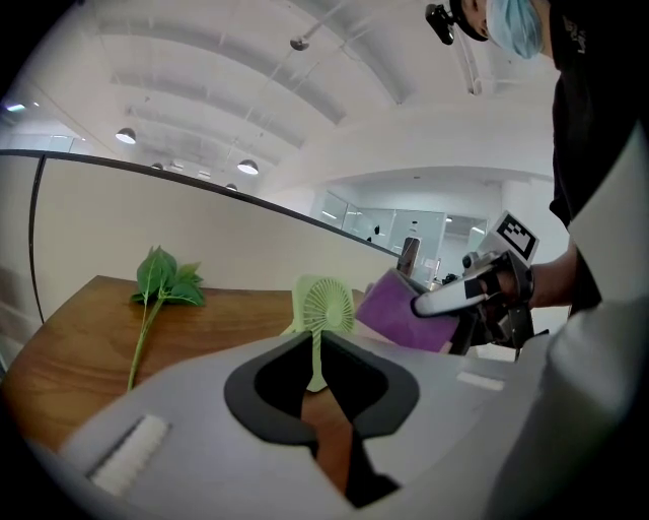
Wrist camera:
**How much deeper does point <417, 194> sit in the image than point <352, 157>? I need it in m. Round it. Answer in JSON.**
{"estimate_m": 0.7}

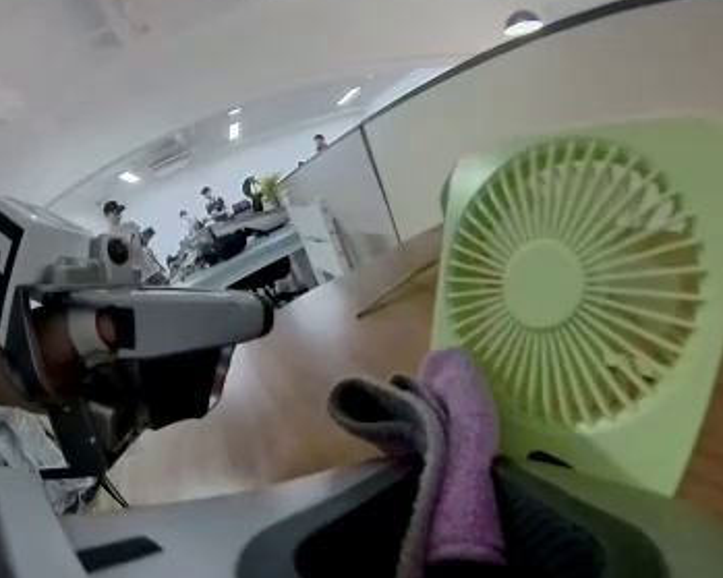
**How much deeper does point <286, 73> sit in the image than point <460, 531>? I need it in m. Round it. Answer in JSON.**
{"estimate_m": 3.4}

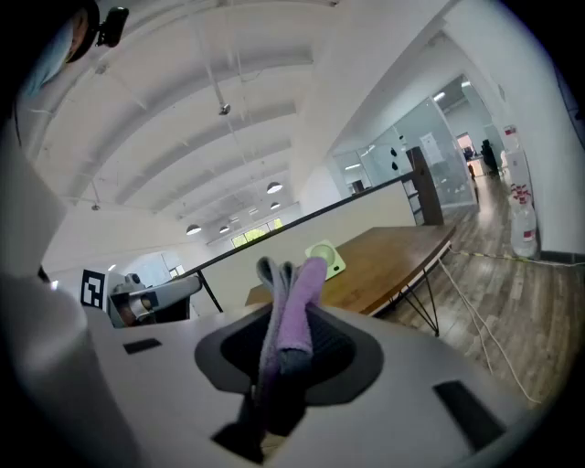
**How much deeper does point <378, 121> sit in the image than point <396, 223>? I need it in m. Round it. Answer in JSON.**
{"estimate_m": 1.5}

